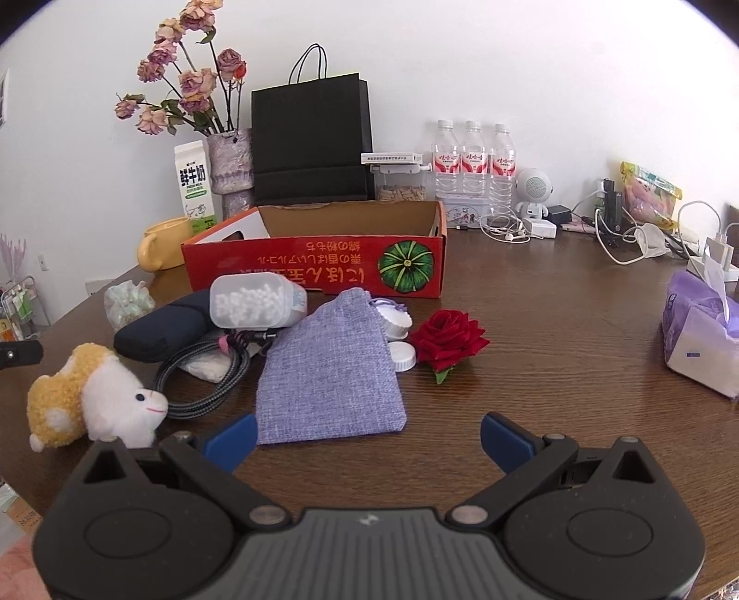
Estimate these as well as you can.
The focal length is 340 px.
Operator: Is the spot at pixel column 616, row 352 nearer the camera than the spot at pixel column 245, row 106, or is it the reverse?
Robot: Closer: the spot at pixel column 616, row 352
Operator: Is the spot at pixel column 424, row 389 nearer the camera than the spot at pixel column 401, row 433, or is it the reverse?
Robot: Closer: the spot at pixel column 401, row 433
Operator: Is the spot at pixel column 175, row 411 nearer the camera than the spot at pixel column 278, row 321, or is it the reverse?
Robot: Closer: the spot at pixel column 175, row 411
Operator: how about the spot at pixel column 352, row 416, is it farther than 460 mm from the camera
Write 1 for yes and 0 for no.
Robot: 0
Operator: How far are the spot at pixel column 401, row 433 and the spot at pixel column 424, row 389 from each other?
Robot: Best guess: 46 mm.
